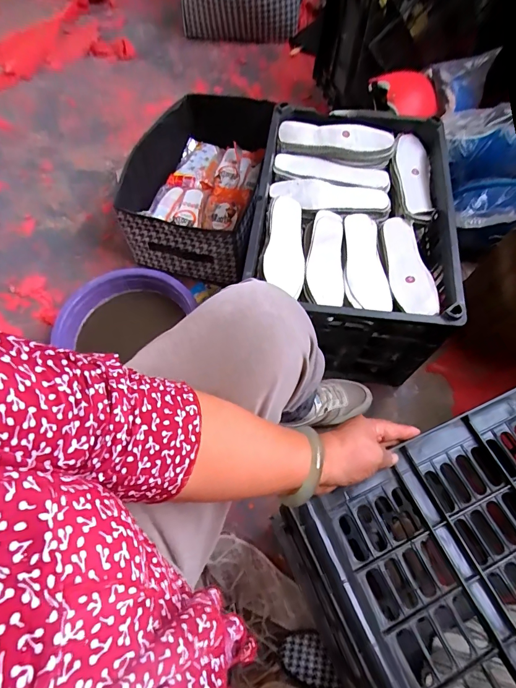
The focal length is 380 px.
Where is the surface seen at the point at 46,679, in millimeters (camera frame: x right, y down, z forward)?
(-76, 120, 136)

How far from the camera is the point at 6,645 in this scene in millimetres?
136

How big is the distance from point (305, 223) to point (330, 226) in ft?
0.17

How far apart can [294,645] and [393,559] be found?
0.36 m

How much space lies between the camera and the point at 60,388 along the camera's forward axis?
22.6cm

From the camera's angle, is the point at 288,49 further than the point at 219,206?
Yes

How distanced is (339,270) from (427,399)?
0.36m

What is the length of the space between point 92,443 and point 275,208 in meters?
0.56

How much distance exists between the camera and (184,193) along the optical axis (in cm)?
96.7

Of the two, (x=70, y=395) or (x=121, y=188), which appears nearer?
(x=70, y=395)

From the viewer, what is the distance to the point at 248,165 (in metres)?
1.03

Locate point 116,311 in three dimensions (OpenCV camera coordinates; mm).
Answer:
(-329, -76, 884)

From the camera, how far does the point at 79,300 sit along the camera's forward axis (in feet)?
2.67

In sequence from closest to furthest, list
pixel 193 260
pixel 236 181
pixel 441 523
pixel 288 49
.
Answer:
pixel 441 523
pixel 193 260
pixel 236 181
pixel 288 49

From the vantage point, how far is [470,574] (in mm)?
376

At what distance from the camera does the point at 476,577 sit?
37.5 centimetres

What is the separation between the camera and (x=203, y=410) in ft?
1.01

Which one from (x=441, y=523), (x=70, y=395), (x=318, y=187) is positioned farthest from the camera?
(x=318, y=187)

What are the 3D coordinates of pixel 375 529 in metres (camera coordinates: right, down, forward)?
(0.121, 0.191, 0.391)

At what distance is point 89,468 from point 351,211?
2.134 feet

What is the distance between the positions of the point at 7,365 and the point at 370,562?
0.36 m

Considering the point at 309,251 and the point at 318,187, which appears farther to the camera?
the point at 318,187

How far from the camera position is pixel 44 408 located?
0.693ft
